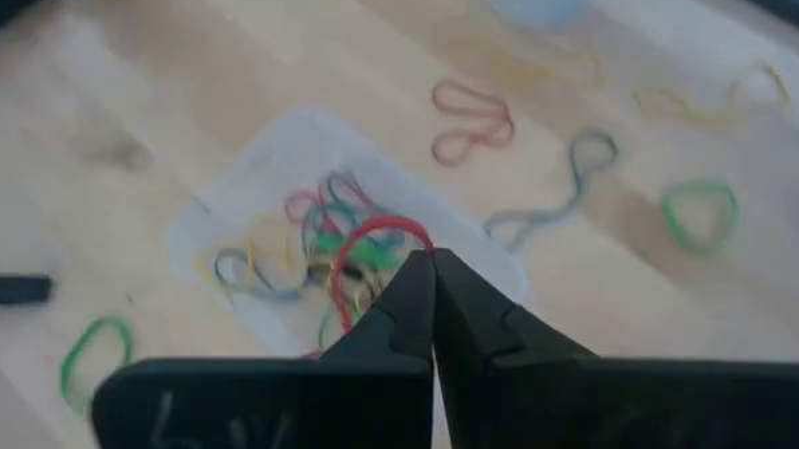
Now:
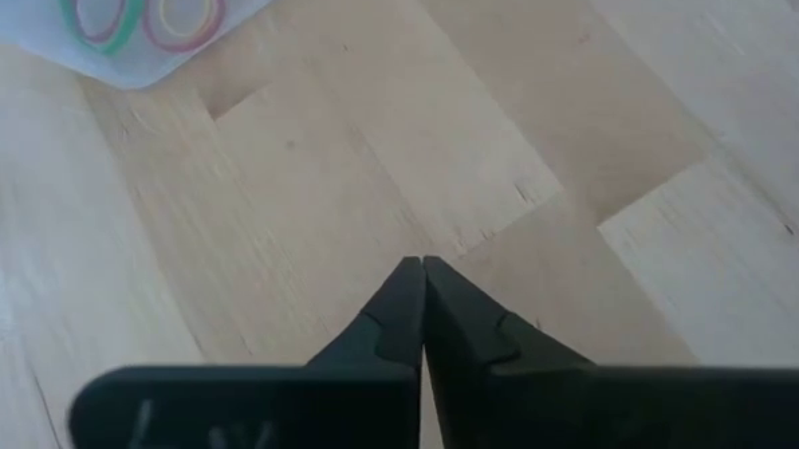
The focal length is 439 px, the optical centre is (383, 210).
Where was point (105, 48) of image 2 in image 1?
hidden
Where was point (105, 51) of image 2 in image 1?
hidden
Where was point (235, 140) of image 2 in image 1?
hidden
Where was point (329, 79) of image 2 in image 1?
hidden
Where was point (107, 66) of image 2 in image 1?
hidden
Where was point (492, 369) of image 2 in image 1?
on the gripper
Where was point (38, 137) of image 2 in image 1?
out of view
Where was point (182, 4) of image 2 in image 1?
hidden
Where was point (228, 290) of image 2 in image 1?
out of view
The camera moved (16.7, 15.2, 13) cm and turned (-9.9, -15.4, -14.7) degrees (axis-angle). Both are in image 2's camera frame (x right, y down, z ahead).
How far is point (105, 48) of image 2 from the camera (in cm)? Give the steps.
In image 1: hidden, so can't triangulate
Estimated depth: about 18.3 cm
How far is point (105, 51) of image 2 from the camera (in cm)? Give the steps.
In image 1: hidden, so can't triangulate
Estimated depth: about 18.4 cm
